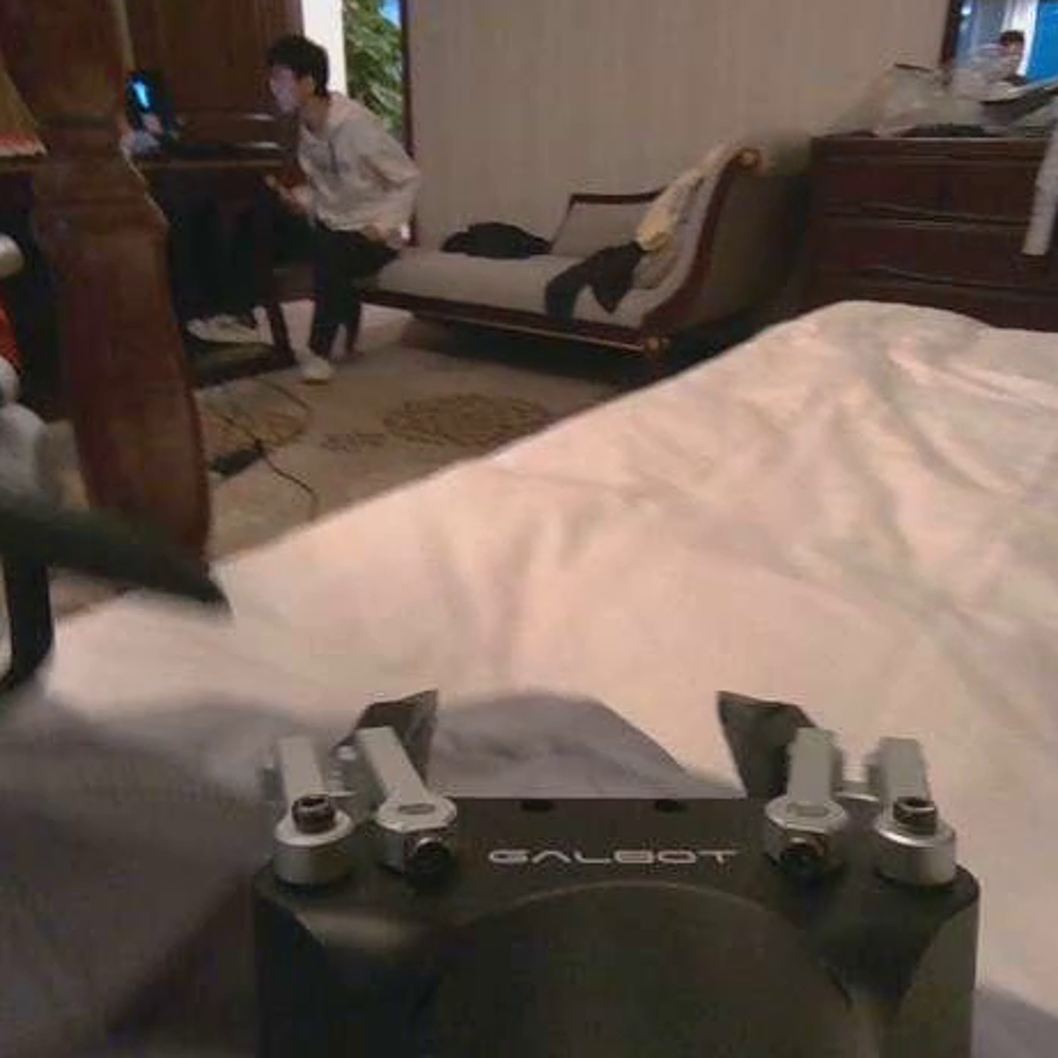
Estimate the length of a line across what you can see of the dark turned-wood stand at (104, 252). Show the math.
True span ≈ 8.1 cm
Edges: (49, 263), (164, 241)
Apparent span = √((164 − 49)² + (263 − 241)²) = 117 px
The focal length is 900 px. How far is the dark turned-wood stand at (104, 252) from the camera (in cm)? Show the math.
Depth = focal length × true span ÷ apparent span = 900 × 8.1 ÷ 117 = 62.3 cm
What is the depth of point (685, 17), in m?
3.327
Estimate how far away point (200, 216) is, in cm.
314.4
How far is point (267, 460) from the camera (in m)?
2.575
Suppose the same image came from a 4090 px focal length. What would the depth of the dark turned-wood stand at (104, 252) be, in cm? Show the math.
Depth = focal length × true span ÷ apparent span = 4090 × 8.1 ÷ 117 = 283.2 cm
